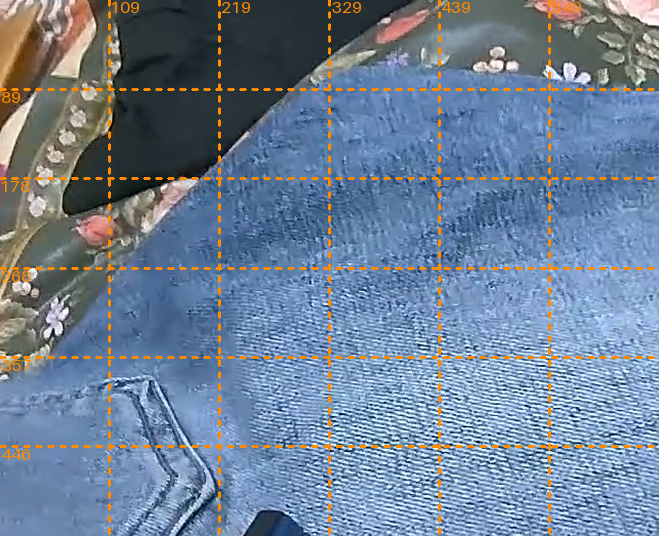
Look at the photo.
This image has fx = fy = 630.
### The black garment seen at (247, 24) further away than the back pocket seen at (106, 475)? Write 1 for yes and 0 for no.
1

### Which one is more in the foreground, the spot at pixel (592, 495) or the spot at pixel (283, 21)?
the spot at pixel (592, 495)

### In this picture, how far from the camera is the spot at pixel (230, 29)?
0.390 metres

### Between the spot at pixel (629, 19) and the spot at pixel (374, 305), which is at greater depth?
the spot at pixel (629, 19)

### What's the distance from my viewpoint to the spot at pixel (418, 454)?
0.123 metres

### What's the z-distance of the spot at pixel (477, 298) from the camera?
0.140 metres

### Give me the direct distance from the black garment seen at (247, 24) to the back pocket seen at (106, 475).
0.314 metres

